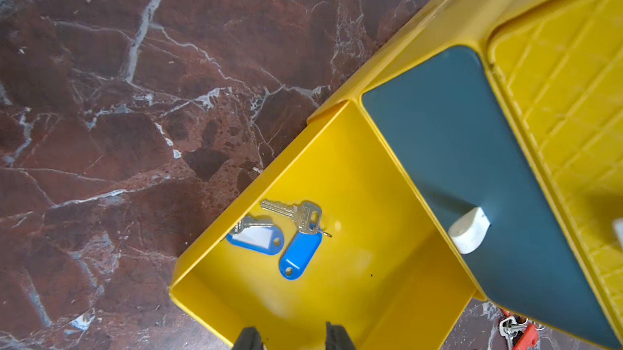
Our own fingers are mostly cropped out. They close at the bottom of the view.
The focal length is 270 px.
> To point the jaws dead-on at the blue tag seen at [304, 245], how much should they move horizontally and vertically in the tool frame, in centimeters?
Move 1.0 centimeters to the right and 5.8 centimeters down.
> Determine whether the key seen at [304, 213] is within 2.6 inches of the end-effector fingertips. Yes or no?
no
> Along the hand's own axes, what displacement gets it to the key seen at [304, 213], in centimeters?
The TCP reaches the key seen at [304, 213] after a tool-frame translation of 1.0 centimeters to the right, 3.7 centimeters down and 13.6 centimeters forward.
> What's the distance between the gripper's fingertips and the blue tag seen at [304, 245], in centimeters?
Looks like 13.7 centimeters.
